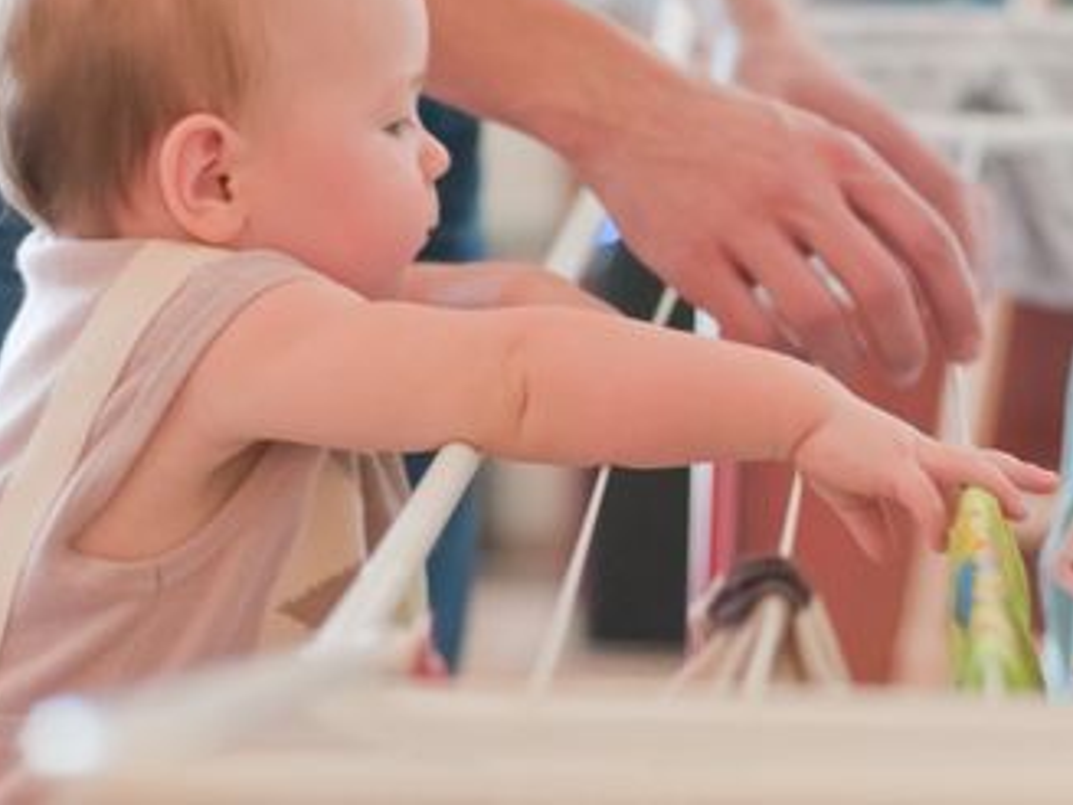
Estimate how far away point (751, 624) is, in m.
1.615
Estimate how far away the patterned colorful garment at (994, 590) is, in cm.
165.0
